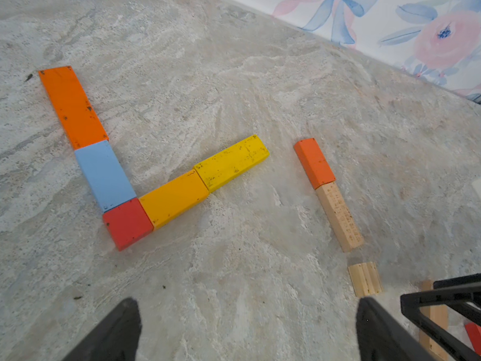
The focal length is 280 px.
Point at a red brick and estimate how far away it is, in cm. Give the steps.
Pixel: (127, 221)
Endpoints: (119, 205), (137, 240)
Apparent size = √((137 − 119)² + (240 − 205)²) = 39 px
Physical size ≈ 3.1 cm
Distance from the camera = focal length × physical size ÷ apparent size = 280 × 3.1 ÷ 39 = 22.3 cm
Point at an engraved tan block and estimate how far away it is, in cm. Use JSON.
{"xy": [351, 238], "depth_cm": 31.6}
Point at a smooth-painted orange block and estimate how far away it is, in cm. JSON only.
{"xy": [75, 111], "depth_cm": 25.9}
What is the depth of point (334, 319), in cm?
27.9
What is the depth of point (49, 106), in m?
0.266
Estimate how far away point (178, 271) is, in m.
0.243
